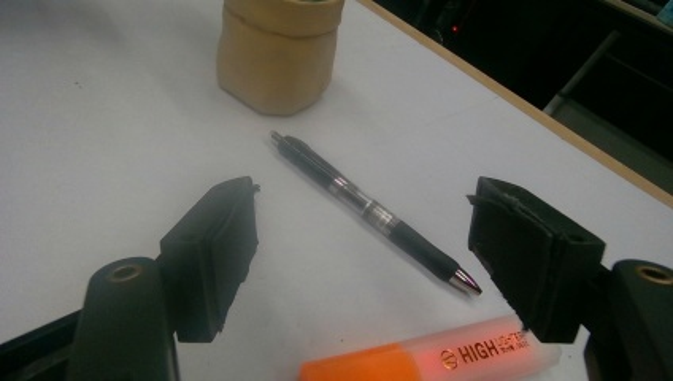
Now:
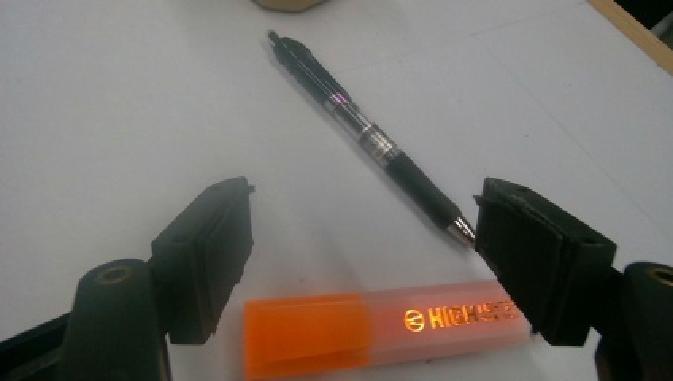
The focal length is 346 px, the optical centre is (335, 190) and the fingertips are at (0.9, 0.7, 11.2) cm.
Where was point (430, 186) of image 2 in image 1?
[429, 245]
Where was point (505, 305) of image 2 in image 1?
[516, 336]
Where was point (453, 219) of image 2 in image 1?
[453, 271]
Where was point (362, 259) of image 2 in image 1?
[387, 315]
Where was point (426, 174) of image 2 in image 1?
[421, 237]
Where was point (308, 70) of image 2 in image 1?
[311, 161]
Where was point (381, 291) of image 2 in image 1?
[414, 338]
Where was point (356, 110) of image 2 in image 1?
[357, 190]
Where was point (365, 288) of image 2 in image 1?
[399, 337]
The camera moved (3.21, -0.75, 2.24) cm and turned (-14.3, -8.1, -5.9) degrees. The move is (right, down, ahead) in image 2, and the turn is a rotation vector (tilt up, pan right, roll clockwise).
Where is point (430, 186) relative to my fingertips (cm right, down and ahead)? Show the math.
Same point in image 1: (429, 245)
Lens distortion: small
Without the rotation = (429, 245) rotated by (14.3, 8.1, 5.9) degrees = (481, 171)
Shift in x = 481 − 430 = 51 px
Pixels from centre = 481 − 335 = 146 px
Depth = (focal length × move right − pixels from centre × move ahead) / shift = (346 × 3.21 − 146 × 2.24) / 51 = (1110.66 − 327.04) / 51 = 783.62 / 51 = 15.4 cm
Right of the camera = (x − centre x) × depth / focal length = (430 − 335) × 15.4 / 346 = 4.2 cm
Down from the camera = (y − centre y) × depth / focal length = (186 − 190) × 15.4 / 346 = -0.2 cm
Offset = (right, down, depth) − fingertips = (4.2, -0.2, 15.4) − (0.9, 0.7, 11.2) = (3.3, -0.9, 4.2) cm
Between the fingers? no
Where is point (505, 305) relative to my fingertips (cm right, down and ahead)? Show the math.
Same point in image 1: (516, 336)
Lens distortion: small
Without the rotation = (516, 336) rotated by (14.3, 8.1, 5.9) degrees = (554, 270)
Shift in x = 554 − 505 = 49 px
Pixels from centre = 554 − 335 = 219 px
Depth = (focal length × move right − pixels from centre × move ahead) / shift = (346 × 3.21 − 219 × 2.24) / 49 = (1110.66 − 490.56) / 49 = 620.1 / 49 = 12.7 cm
Right of the camera = (x − centre x) × depth / focal length = (505 − 335) × 12.7 / 346 = 6.2 cm
Down from the camera = (y − centre y) × depth / focal length = (305 − 190) × 12.7 / 346 = 4.2 cm
Offset = (right, down, depth) − fingertips = (6.2, 4.2, 12.7) − (0.9, 0.7, 11.2) = (5.3, 3.5, 1.5) cm
Between the fingers? no
